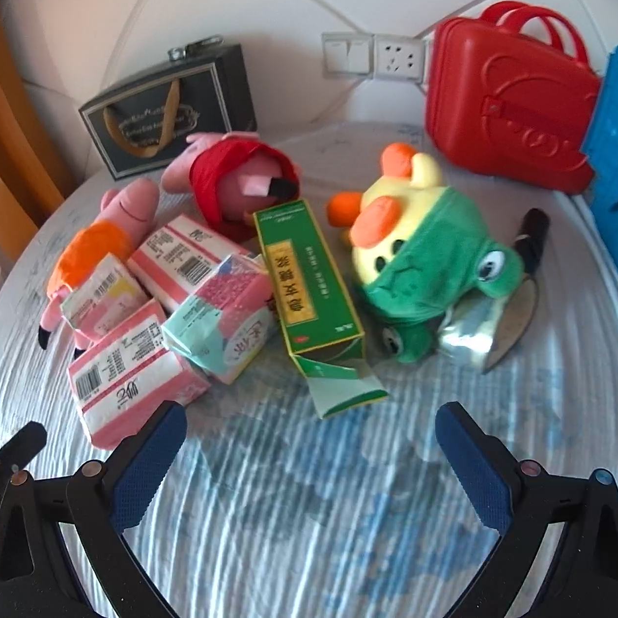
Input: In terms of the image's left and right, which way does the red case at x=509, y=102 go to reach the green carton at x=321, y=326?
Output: left
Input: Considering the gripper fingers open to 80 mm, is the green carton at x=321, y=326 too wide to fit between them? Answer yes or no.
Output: no
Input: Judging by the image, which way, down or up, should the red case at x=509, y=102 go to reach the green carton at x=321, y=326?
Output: down
